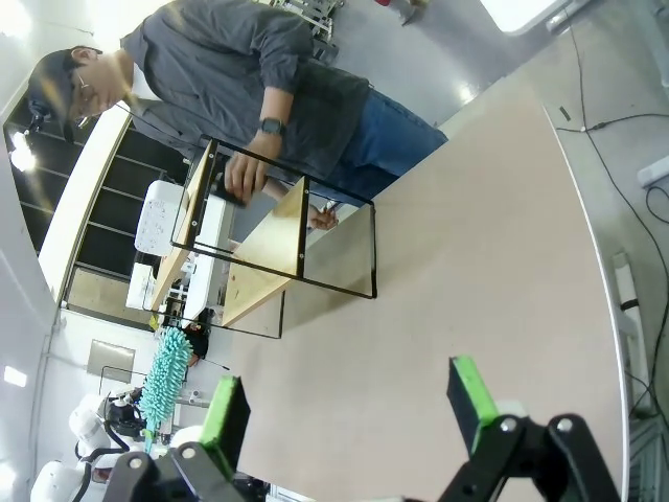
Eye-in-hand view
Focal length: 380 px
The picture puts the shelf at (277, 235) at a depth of 705 mm.
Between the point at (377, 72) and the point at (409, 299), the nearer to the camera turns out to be the point at (409, 299).
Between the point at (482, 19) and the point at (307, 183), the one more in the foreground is the point at (307, 183).
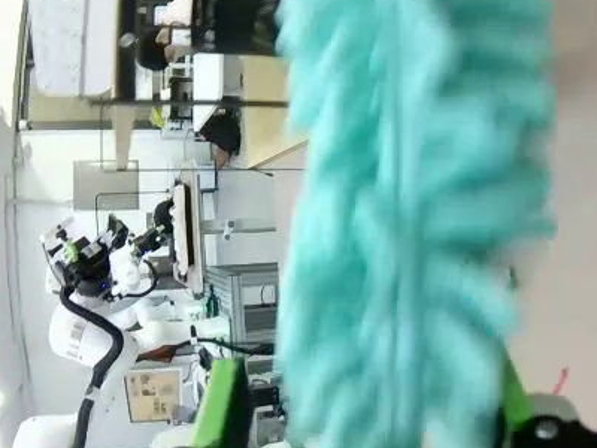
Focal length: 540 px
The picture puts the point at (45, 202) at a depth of 5396 mm.
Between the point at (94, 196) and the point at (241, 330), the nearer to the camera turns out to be the point at (241, 330).
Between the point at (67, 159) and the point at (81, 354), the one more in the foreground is the point at (81, 354).
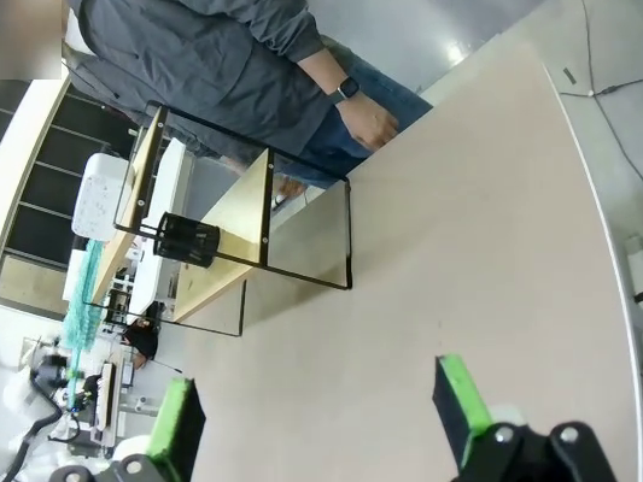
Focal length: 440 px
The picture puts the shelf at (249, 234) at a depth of 636 mm.
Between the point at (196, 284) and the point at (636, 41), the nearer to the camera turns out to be the point at (196, 284).
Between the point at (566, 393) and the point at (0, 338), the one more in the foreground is the point at (566, 393).
